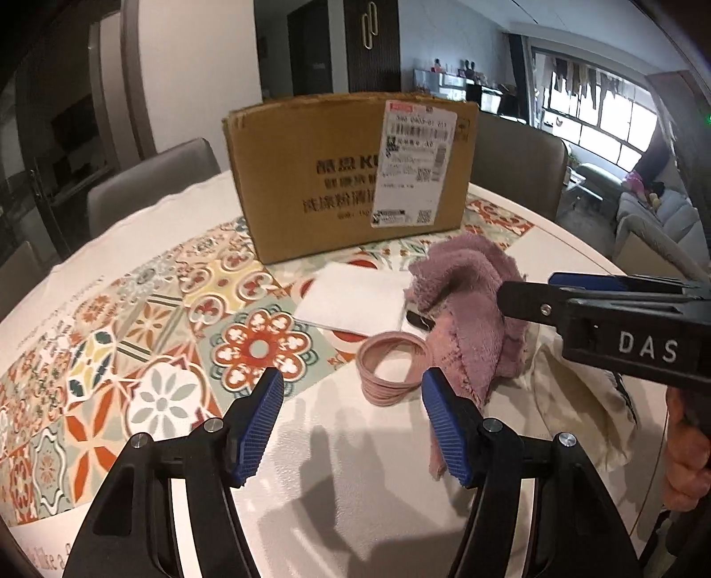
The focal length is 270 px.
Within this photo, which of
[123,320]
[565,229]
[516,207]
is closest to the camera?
[123,320]

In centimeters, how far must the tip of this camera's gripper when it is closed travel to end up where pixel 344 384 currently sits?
4.2

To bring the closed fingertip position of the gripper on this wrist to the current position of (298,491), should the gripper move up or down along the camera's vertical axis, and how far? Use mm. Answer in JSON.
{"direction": "down", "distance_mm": 67}

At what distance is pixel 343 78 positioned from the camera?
1.90 m

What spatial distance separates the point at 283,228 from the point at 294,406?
15.3cm

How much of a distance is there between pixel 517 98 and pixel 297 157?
193.87 inches

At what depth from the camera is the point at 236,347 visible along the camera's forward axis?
19.2 cm

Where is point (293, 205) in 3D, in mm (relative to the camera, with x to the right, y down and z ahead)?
(-51, -83, 221)

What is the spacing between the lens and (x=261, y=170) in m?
0.19

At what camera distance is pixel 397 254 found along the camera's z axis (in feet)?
0.87

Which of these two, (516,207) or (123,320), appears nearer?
(123,320)

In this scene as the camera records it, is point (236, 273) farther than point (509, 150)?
No

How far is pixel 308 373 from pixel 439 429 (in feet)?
0.34

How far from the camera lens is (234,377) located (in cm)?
17.3

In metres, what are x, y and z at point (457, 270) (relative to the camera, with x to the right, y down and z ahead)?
(0.066, -0.020, 0.161)

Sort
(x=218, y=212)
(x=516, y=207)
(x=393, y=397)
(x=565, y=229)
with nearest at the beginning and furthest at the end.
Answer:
(x=393, y=397) → (x=516, y=207) → (x=218, y=212) → (x=565, y=229)

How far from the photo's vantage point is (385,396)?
0.15 meters

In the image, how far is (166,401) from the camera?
0.16m

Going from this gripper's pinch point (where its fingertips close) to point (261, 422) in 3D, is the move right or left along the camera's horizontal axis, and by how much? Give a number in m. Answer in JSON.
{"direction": "left", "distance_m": 0.032}

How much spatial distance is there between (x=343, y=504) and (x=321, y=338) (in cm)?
11.5

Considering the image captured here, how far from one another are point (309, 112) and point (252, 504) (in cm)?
26.1

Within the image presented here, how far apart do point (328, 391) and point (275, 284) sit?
11.8 cm

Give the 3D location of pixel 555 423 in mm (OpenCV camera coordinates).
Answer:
(127, 75, 124)

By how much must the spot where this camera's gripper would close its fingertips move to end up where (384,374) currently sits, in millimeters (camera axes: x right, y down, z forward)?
(21, 11, 41)

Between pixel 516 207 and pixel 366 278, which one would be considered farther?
pixel 516 207

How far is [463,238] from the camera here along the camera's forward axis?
0.652ft

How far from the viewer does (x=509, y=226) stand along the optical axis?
12.07 inches
